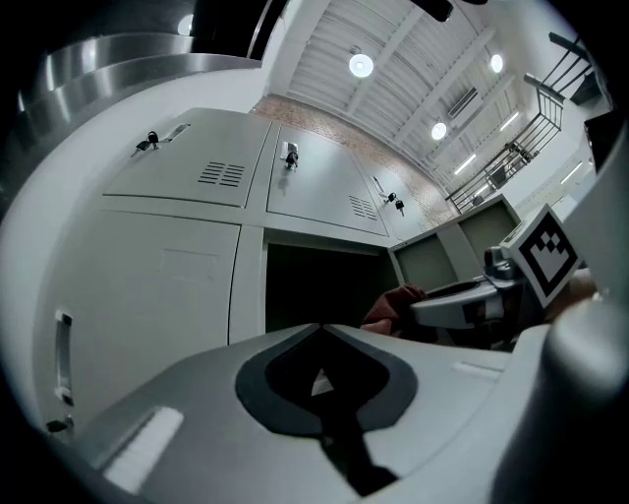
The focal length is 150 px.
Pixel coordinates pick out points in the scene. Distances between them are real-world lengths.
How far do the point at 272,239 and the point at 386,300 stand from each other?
171 mm

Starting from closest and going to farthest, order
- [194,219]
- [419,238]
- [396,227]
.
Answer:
[194,219], [419,238], [396,227]

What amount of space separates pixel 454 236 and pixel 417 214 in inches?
12.92

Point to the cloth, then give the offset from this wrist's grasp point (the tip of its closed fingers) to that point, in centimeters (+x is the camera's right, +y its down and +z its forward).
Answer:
(393, 306), offset (8.3, 1.2, 4.7)

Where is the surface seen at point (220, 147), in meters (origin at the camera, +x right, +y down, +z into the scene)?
(-0.194, -0.211, 0.234)

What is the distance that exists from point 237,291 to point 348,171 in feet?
1.33

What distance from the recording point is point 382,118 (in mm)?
3048

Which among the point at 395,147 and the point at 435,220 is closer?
the point at 435,220

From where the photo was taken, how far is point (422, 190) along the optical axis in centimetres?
243.5

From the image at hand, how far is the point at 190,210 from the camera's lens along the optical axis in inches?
6.12

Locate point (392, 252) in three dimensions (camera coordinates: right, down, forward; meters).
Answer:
(0.154, 0.003, 0.280)

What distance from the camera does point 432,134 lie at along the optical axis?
300.7 cm

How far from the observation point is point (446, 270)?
8.17 inches

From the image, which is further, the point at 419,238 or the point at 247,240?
the point at 419,238

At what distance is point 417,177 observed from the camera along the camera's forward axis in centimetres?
286.6

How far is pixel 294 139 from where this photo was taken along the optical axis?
366 millimetres

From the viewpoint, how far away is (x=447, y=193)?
3.91 m

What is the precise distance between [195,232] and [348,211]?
26.0cm

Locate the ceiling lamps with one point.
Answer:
(361, 66)
